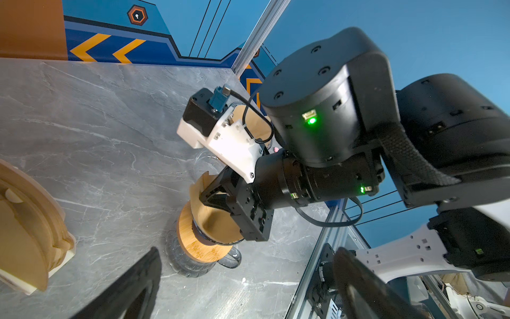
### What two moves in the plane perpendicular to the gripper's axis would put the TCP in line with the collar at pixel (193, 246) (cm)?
Go 7.7 cm left and 13.7 cm down.

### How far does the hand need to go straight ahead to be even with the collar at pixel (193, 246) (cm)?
11.6 cm forward.

